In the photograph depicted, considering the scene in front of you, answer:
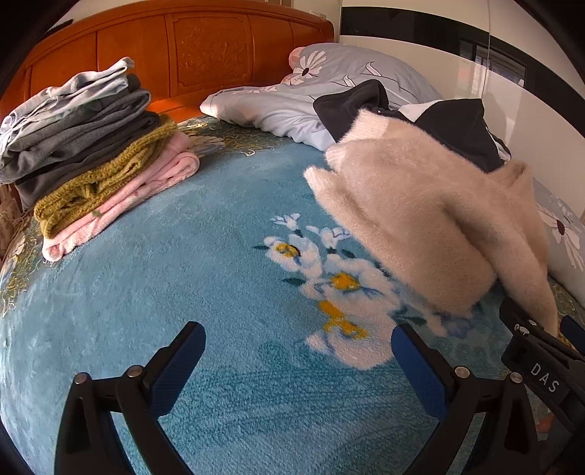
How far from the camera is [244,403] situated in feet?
0.391

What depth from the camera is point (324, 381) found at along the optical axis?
0.438ft

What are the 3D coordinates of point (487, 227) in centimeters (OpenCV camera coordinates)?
(17.3, -2.7, 14.7)

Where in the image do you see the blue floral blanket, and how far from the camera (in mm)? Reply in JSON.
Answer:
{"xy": [183, 285], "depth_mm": 183}

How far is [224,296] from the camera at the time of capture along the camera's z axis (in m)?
0.180

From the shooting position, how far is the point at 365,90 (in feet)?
1.187

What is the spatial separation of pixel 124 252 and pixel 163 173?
151 mm

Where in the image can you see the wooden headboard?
[205, 48]

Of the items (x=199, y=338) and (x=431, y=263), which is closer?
(x=199, y=338)

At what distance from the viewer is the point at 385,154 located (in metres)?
0.233

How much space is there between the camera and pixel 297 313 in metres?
0.172

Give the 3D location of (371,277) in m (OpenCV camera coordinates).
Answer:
(0.070, 0.019, 0.199)

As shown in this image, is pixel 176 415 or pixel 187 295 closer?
pixel 176 415

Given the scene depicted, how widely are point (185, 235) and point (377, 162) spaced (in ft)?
0.738

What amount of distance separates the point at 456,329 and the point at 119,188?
1.434 ft

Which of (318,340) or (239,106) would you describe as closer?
(318,340)

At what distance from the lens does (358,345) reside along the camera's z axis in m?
0.153

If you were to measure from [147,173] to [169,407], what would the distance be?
318mm

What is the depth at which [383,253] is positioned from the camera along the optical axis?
0.195m
